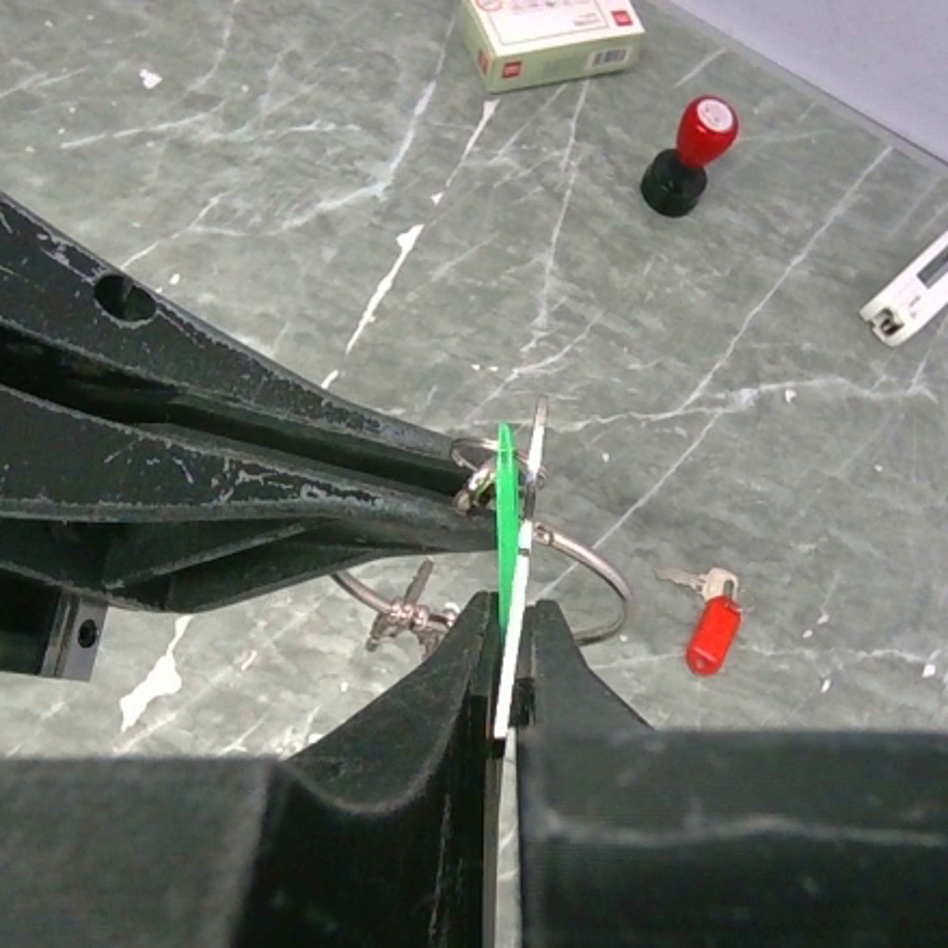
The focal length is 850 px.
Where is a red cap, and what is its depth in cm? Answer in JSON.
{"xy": [711, 119], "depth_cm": 50.9}
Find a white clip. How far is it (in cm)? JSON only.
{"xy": [927, 286], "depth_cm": 58.3}
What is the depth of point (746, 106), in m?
0.623
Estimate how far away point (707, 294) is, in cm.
56.3
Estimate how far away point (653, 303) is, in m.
0.549
